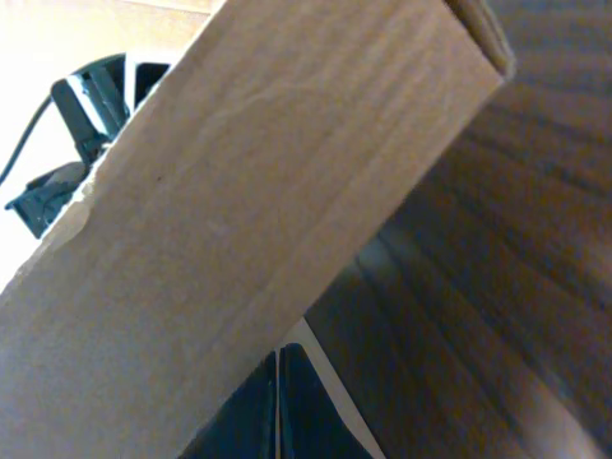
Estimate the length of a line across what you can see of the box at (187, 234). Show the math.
Actual size ≈ 4.2 cm
Endpoints: (103, 162), (291, 324)
Apparent size = √((291 − 103)² + (324 − 162)²) = 248 px
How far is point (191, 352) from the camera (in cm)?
7.3
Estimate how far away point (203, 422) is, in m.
0.079
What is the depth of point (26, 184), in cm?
34.8
